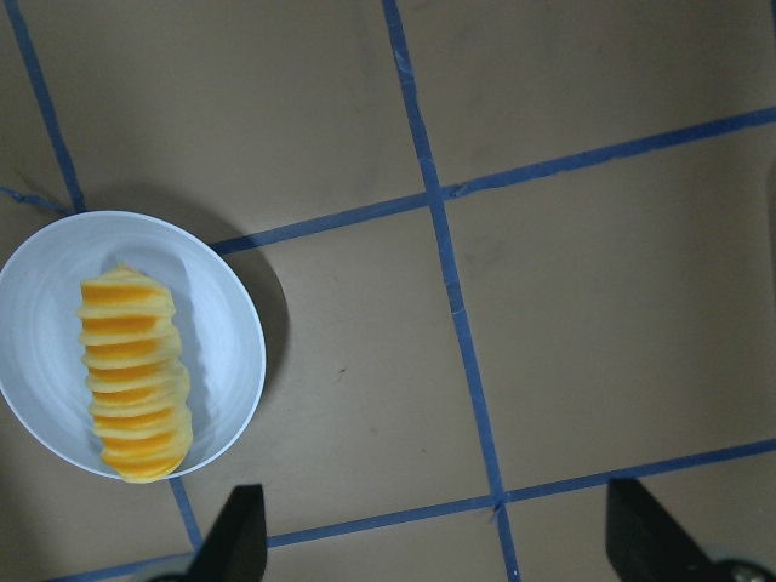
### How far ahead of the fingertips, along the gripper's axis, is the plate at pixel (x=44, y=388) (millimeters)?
The plate at pixel (x=44, y=388) is 258 millimeters ahead.

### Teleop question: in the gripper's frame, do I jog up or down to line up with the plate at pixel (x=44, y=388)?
Shift down.

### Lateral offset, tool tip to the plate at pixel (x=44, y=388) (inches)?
Something like 10.7 inches to the left.

